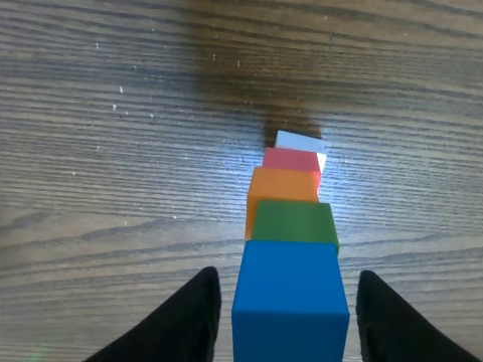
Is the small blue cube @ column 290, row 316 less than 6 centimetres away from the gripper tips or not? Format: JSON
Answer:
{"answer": true}
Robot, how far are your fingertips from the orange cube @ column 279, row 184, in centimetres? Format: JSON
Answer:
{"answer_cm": 3.9}
